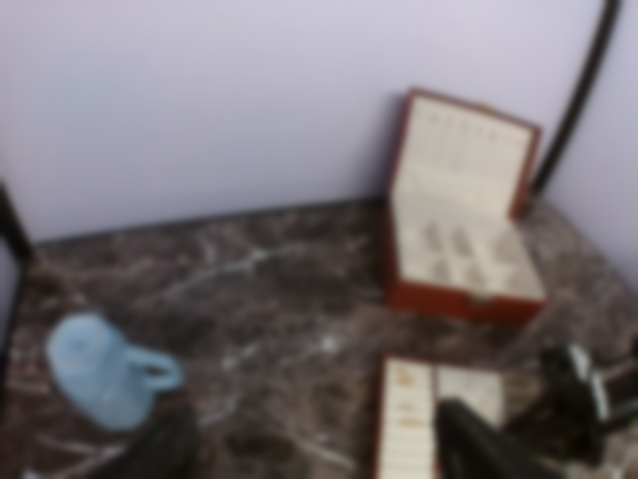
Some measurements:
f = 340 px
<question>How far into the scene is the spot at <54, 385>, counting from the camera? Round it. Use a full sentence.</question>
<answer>In this image, the depth of the spot at <54, 385> is roughly 0.28 metres.</answer>
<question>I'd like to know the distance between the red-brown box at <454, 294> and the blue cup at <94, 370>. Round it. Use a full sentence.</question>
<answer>The vector from the red-brown box at <454, 294> to the blue cup at <94, 370> has a length of 0.39 metres.</answer>
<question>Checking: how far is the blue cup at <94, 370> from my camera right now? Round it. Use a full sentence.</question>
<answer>The blue cup at <94, 370> appears at a camera distance of 0.21 metres.</answer>
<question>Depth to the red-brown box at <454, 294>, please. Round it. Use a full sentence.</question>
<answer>The picture puts the red-brown box at <454, 294> at a depth of 0.39 metres.</answer>
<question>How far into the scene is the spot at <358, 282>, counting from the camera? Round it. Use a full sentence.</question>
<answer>From the viewpoint of this photo, the spot at <358, 282> is 0.46 metres away.</answer>
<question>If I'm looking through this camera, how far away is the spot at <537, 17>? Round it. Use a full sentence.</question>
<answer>The spot at <537, 17> lies at roughly 0.46 metres from the camera.</answer>
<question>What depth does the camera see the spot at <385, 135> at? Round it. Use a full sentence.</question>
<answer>The distance from the camera to the spot at <385, 135> comes out to 0.55 metres.</answer>
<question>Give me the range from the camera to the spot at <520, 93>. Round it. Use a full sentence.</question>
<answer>From the lens, the spot at <520, 93> is about 0.58 metres away.</answer>
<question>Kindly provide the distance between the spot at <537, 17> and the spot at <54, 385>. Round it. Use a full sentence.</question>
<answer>The 3D distance between the spot at <537, 17> and the spot at <54, 385> comes to 0.95 metres.</answer>
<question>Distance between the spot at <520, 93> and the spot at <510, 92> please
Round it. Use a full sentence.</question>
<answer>A string stretched from the spot at <520, 93> to the spot at <510, 92> would measure 0.04 metres.</answer>
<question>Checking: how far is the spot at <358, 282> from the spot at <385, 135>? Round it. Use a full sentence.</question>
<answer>The Euclidean distance from the spot at <358, 282> to the spot at <385, 135> measures 0.26 metres.</answer>
